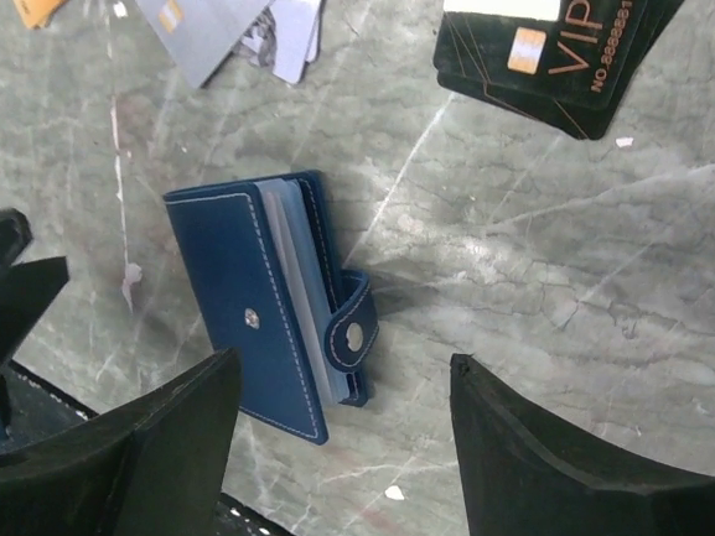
1. Are my fingertips within 0.081 metres of the black card at 555,58? Write 1 for yes and 0 for no.
0
2. What's the distance to the wallet at 285,306 from the camera position (m)? Roughly is fine. Reply in plain English.
The wallet at 285,306 sits 0.19 metres from the camera.
3. What lateral offset separates the wallet at 285,306 from the gripper's fingertips (m)? Roughly is fine. Reply in plain English.
The side-to-side move that centers the gripper on the wallet at 285,306 is 0.02 metres to the left.
